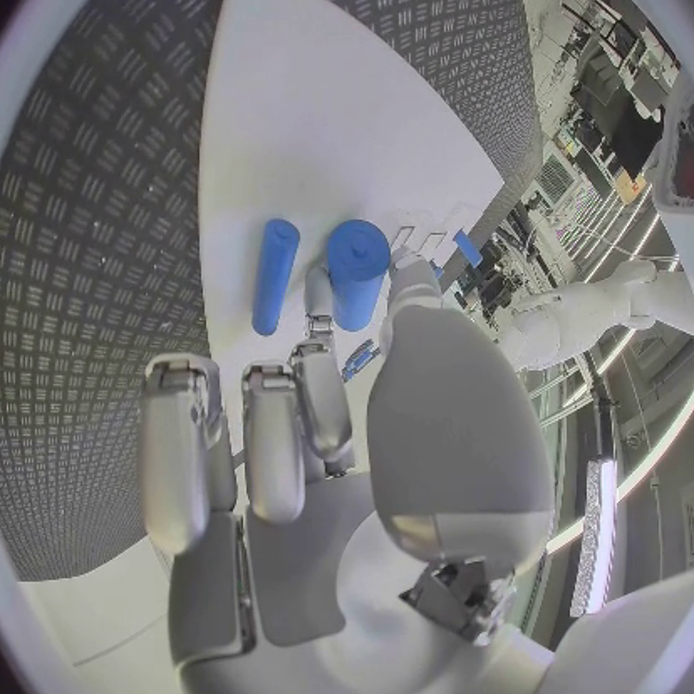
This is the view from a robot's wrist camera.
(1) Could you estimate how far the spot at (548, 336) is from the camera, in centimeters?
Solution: 30.1 centimeters
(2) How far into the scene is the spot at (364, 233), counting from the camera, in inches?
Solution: 4.7 inches
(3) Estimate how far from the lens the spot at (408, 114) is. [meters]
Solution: 0.085 meters
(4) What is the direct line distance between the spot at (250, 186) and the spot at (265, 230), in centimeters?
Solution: 1.5 centimeters
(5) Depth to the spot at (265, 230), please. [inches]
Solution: 3.2 inches
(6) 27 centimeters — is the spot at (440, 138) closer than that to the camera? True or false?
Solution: true
